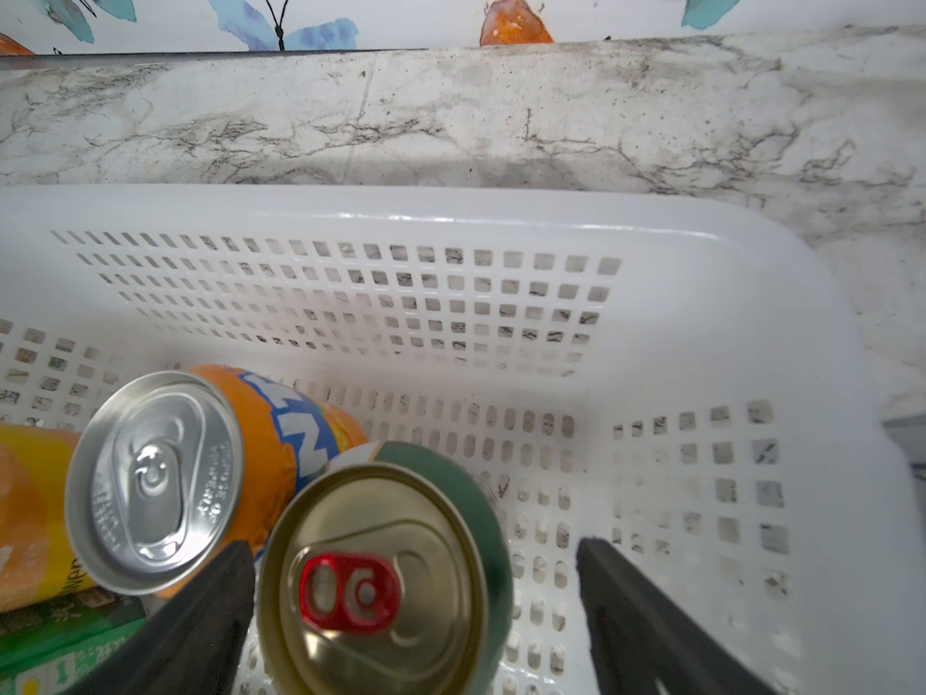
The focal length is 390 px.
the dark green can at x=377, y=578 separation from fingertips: 14 millimetres
